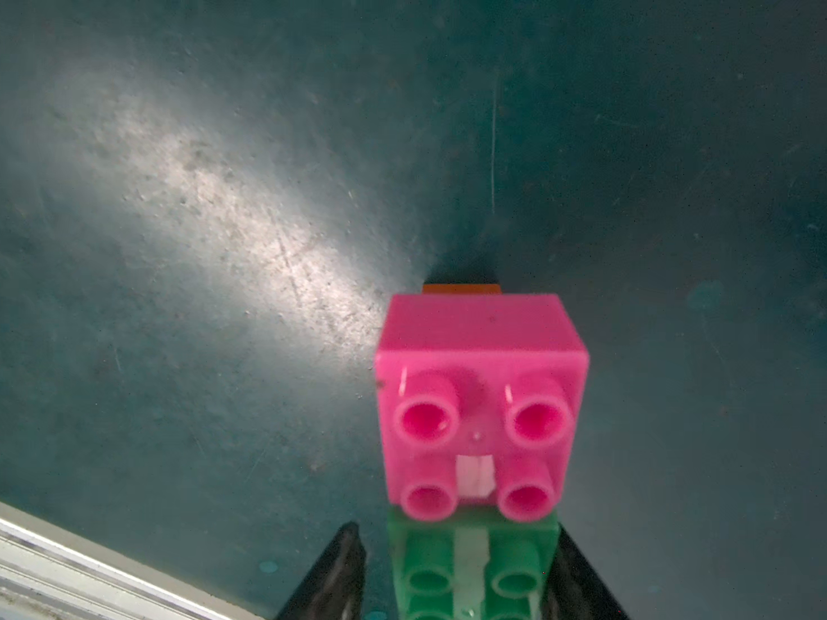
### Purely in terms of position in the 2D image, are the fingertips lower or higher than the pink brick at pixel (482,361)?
lower

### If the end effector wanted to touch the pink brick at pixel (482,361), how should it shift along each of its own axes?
0.7 centimetres to the right, then 5.7 centimetres up, then 1.0 centimetres back

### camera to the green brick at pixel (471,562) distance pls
7.7 centimetres

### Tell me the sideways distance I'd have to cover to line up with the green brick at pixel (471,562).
0.7 centimetres to the right

